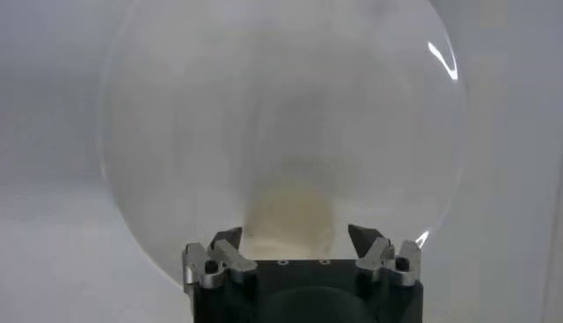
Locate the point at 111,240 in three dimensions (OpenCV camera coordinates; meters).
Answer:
(-0.137, 0.059, 0.228)

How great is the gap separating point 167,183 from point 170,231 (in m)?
0.039

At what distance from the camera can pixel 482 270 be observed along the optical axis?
33.3cm

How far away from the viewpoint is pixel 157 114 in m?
0.217

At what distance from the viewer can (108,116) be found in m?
0.202

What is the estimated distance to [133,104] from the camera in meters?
0.208

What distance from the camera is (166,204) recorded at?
228 millimetres

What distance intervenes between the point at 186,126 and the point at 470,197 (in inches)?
11.72

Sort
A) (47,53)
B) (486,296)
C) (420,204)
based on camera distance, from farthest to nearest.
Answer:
(486,296) → (420,204) → (47,53)

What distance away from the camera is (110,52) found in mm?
196

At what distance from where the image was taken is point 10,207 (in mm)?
210

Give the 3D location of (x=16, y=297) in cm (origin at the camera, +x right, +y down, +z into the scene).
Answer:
(-20.0, 9.8, 21.6)

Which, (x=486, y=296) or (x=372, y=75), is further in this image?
(x=486, y=296)

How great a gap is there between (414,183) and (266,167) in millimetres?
150

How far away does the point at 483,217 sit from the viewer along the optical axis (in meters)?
0.322

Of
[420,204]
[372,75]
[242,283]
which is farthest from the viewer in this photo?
[420,204]

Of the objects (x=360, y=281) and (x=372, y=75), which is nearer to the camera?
(x=360, y=281)

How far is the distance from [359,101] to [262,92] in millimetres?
90

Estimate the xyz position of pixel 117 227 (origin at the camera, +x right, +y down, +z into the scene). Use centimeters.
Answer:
(-13.2, 4.8, 22.8)

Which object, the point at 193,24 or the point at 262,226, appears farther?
the point at 262,226

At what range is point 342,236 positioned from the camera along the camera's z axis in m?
0.276

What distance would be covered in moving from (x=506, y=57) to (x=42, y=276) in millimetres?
474

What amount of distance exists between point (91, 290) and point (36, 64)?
17.5cm
